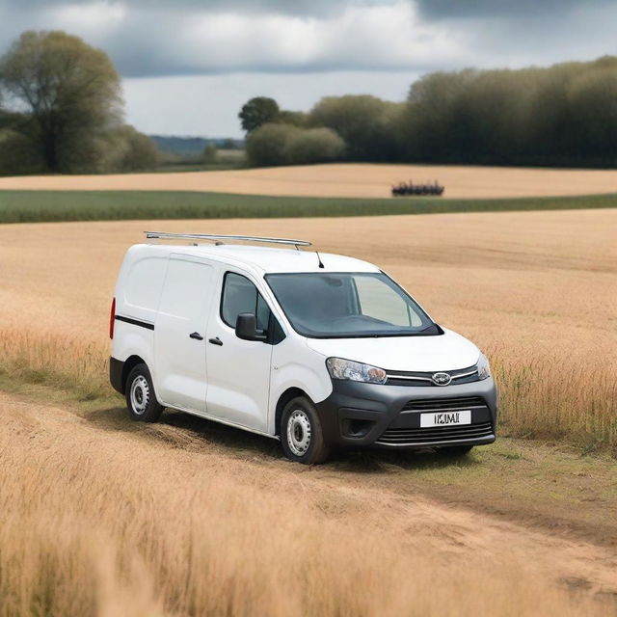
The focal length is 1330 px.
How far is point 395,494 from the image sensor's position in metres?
9.36

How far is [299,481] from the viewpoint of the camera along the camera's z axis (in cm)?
927

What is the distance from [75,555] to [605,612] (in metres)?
2.23

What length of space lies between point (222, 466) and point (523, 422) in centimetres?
360

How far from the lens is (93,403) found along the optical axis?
1427 centimetres

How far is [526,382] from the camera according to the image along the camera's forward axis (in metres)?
12.9

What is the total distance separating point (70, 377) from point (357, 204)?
53.1 m

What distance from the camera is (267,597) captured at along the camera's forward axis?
5078 mm

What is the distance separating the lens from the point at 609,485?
393 inches

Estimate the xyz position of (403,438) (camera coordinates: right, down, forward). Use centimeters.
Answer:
(74, 101, 1038)

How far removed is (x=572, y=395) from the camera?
12.3 m

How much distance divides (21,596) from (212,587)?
0.77 metres

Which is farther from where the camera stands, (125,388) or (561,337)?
(561,337)

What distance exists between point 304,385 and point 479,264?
90.5 ft

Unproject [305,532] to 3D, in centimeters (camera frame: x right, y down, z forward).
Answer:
(-2, 103, 608)

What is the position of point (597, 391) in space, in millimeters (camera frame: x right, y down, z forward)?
(2680, 774, 12336)

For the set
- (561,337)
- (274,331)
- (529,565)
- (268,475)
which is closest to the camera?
(529,565)

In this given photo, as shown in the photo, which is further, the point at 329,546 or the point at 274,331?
the point at 274,331

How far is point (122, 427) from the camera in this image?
1267cm

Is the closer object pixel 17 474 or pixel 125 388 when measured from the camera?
pixel 17 474

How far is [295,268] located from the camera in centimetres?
1181

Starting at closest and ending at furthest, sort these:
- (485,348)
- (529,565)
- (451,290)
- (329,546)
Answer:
1. (329,546)
2. (529,565)
3. (485,348)
4. (451,290)

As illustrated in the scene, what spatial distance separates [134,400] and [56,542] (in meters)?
7.24
